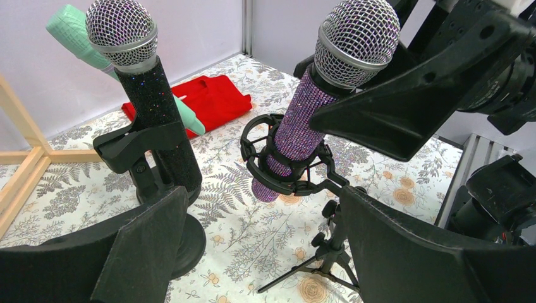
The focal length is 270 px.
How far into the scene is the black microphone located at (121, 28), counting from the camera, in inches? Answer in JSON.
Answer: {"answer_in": 7.7}
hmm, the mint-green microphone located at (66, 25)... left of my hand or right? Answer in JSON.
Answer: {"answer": "left"}
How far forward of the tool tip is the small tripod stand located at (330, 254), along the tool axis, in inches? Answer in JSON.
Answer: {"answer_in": 1.6}
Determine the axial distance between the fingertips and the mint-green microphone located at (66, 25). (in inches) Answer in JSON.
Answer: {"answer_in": 7.6}
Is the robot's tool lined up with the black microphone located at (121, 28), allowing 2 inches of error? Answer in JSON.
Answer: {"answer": false}
